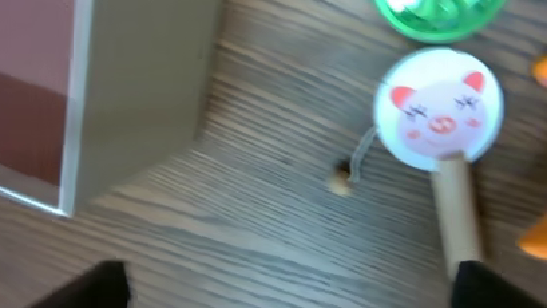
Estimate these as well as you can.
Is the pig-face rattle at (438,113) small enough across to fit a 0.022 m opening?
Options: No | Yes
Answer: No
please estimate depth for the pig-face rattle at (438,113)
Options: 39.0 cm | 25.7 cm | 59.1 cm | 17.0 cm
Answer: 17.0 cm
